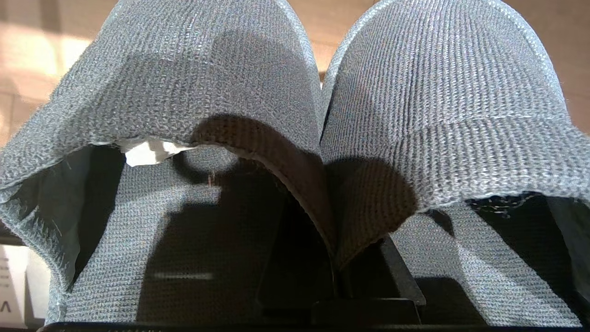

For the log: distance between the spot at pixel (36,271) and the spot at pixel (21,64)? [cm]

41.3 cm

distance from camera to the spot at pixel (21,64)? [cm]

52.0 cm

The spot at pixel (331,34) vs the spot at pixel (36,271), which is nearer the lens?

the spot at pixel (36,271)

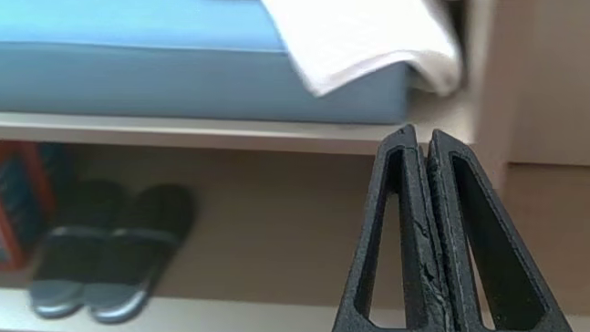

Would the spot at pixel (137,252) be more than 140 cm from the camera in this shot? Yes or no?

no

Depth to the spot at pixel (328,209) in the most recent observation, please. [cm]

101.4 cm

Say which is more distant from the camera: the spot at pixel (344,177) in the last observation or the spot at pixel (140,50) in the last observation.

the spot at pixel (344,177) in the last observation

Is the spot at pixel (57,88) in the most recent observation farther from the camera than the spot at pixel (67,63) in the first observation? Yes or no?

yes

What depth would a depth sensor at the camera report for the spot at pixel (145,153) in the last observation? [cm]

116.3 cm

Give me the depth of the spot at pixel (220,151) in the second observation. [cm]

115.4 cm

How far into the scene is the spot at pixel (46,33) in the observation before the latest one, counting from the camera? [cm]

51.5 cm

